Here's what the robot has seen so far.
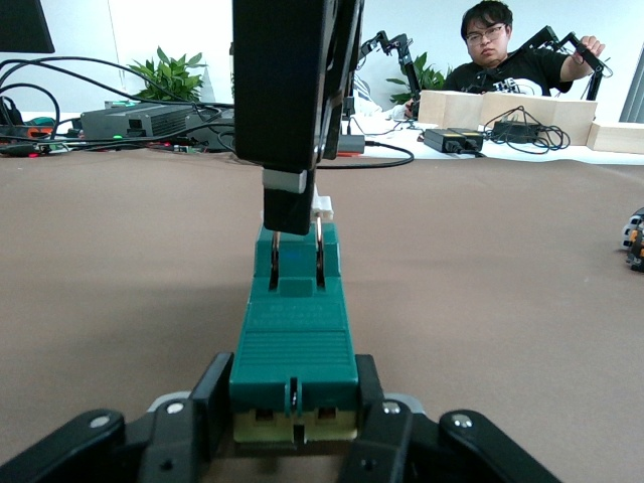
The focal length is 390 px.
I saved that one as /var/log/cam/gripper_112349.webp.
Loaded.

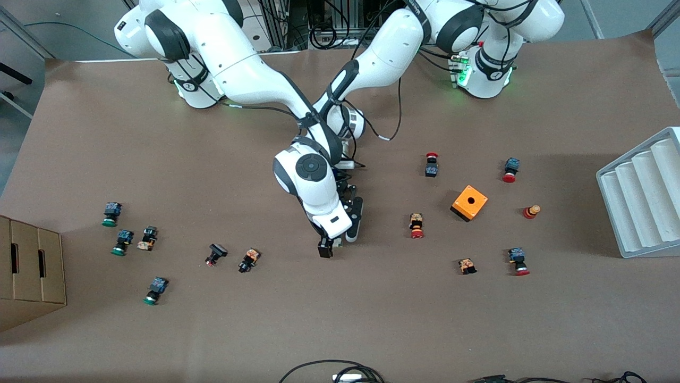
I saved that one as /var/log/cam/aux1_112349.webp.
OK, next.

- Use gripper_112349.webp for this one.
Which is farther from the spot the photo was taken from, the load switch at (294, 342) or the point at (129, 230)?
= point at (129, 230)
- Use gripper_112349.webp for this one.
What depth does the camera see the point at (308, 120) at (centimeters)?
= 13.0
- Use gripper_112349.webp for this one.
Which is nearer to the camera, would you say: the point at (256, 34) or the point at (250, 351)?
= point at (256, 34)
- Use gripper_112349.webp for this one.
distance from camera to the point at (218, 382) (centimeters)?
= 13.7
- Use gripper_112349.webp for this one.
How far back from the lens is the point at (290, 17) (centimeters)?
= 11.6
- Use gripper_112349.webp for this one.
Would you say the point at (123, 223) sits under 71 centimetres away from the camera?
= yep
